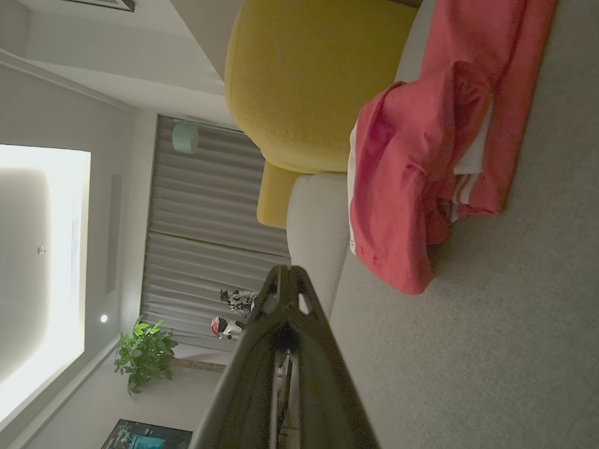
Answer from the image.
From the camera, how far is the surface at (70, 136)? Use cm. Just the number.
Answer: 270
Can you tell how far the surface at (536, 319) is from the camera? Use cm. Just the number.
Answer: 17
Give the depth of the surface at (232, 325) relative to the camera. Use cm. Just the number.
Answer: 388
